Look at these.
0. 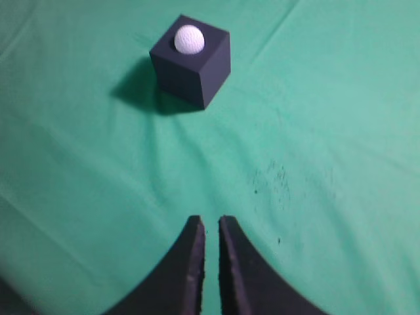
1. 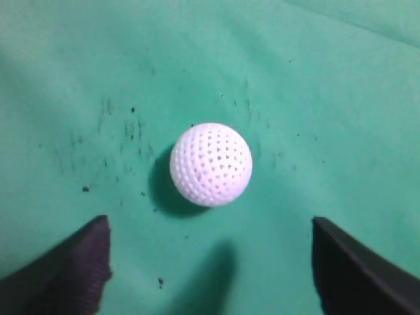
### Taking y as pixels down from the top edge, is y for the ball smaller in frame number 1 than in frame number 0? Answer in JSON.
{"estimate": "no"}

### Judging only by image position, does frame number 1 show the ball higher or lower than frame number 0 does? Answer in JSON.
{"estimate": "lower"}

